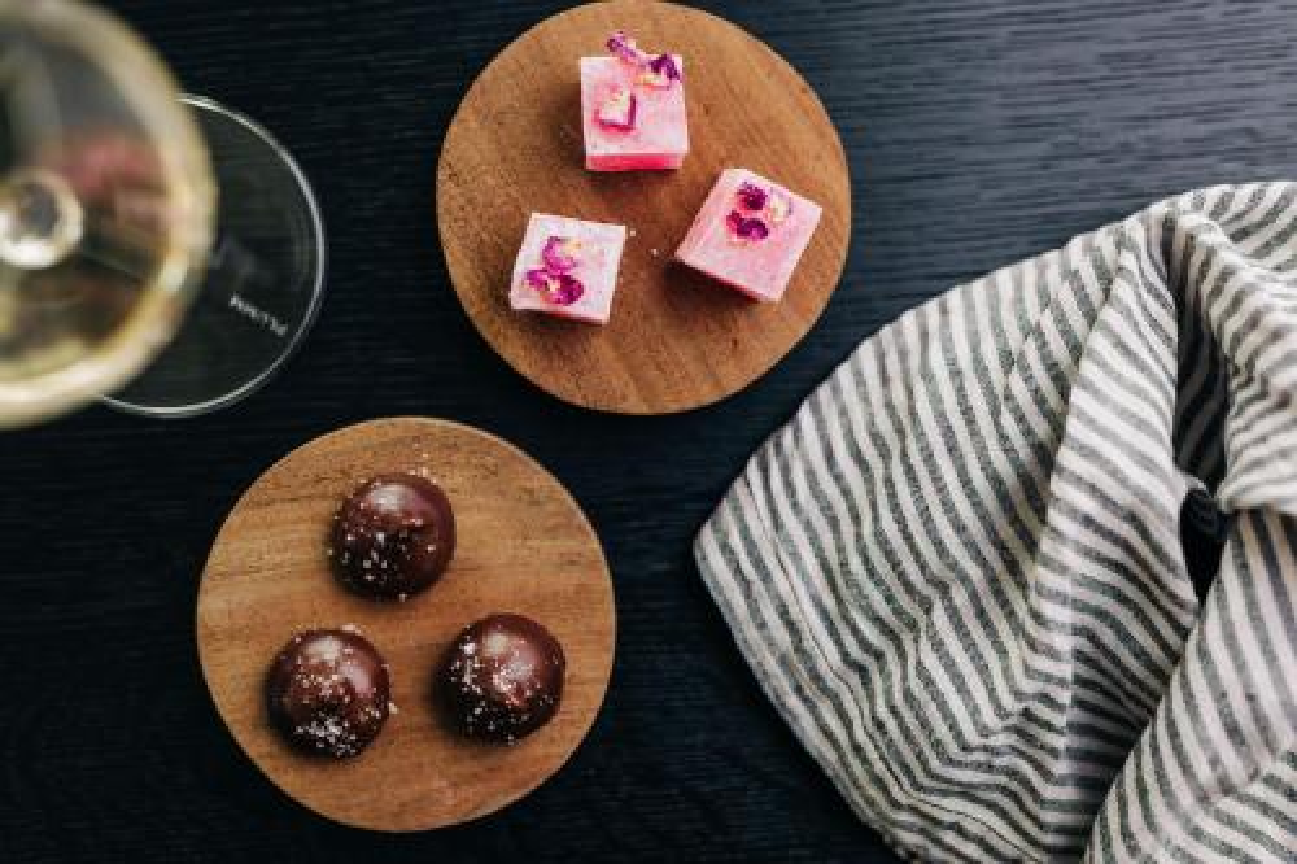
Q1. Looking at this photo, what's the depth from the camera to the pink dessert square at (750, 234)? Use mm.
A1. The camera is separated from the pink dessert square at (750, 234) by 518mm.

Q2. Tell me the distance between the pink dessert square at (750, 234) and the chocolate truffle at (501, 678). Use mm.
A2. A straight line from the pink dessert square at (750, 234) to the chocolate truffle at (501, 678) would be 120mm long.

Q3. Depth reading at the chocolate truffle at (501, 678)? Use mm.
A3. The chocolate truffle at (501, 678) appears at a camera distance of 510mm.

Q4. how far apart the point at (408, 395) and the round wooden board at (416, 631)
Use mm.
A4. The segment joining the point at (408, 395) and the round wooden board at (416, 631) has a length of 63mm.

